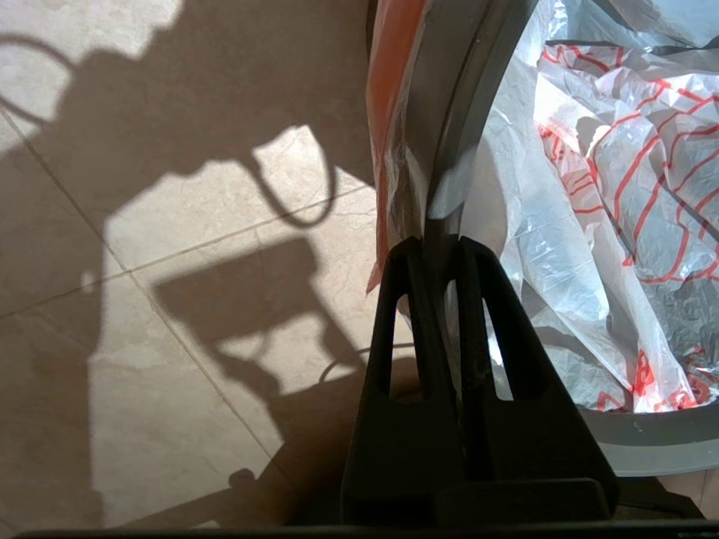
Estimate how far from the lens the new bag at (666, 209) is.
Answer: Roughly 21.1 cm
More than 110 cm between the camera and point (171, 498)?
Answer: Nope
Is the distance from the camera to point (216, 25) greater than the distance to point (282, 469)?
Answer: Nope
At what distance from the camera does point (343, 261) appear?
Answer: Roughly 48.9 cm
